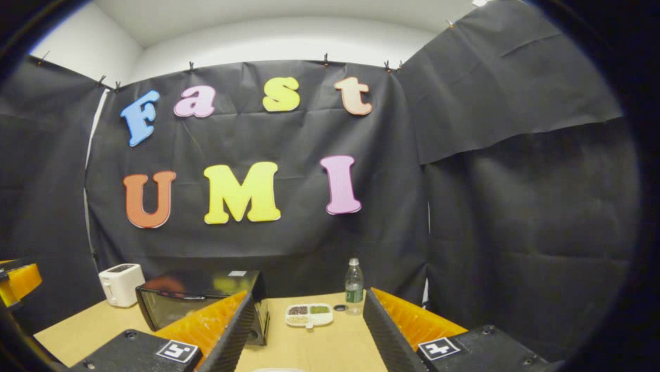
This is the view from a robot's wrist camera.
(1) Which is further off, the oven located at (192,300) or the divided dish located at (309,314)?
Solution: divided dish
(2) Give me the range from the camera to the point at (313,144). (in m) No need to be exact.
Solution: 1.09
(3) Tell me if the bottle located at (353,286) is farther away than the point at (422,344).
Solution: Yes.
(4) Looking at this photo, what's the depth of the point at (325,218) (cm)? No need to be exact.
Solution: 100
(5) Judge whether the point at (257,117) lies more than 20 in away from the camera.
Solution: Yes.
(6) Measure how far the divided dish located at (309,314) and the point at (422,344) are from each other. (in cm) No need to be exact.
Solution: 69
